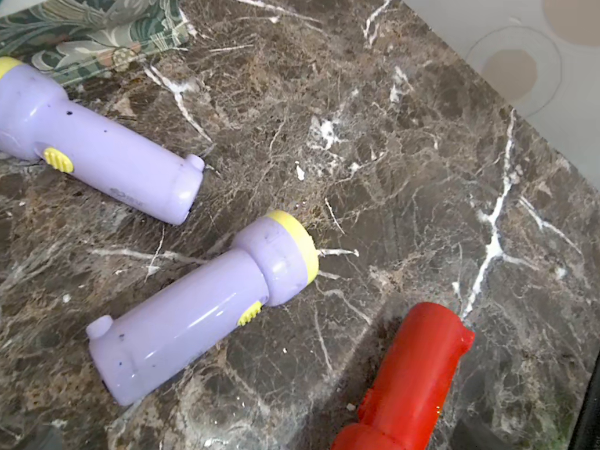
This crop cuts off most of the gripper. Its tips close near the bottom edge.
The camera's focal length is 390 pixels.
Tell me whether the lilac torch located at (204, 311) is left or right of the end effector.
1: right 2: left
2
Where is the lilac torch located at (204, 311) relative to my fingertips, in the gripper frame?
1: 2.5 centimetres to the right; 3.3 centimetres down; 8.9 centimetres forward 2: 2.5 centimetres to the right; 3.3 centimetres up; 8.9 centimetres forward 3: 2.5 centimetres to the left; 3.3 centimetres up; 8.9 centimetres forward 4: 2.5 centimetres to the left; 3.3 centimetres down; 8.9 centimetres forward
4
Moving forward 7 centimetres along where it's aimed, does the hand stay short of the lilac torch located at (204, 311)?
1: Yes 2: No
1
